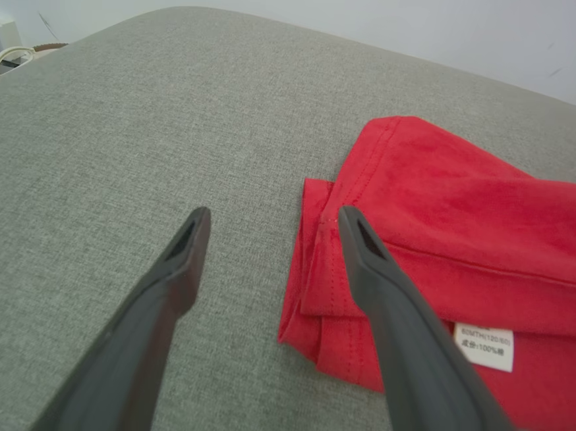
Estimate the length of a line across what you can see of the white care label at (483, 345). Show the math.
Real span ≈ 1.5 cm
Opposite edges: (481, 364), (486, 328)
Span in pixels = √((486 - 481)² + (364 - 328)²) = 36 px
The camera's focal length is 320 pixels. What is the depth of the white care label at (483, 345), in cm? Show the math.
Depth = focal length · real span / span in pixels = 320 · 1.5 / 36 = 13.3 cm
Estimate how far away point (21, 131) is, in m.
0.190
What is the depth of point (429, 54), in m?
0.531
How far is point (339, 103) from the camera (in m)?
0.242
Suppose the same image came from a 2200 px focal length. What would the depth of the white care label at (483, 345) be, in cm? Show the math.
Depth = focal length · real span / span in pixels = 2200 · 1.5 / 36 = 91.7 cm
